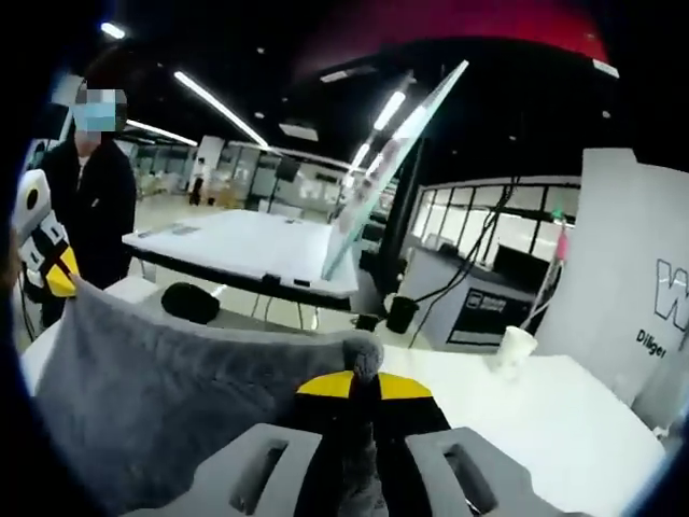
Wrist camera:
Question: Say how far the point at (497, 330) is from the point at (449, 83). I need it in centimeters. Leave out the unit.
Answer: 229.8

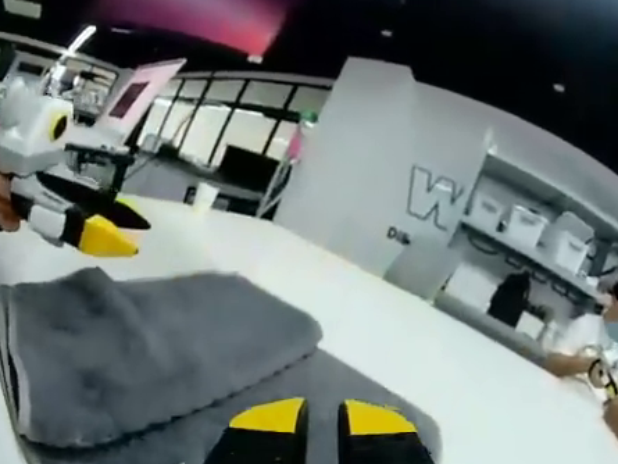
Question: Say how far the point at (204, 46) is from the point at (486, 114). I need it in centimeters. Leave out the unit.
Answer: 281.2

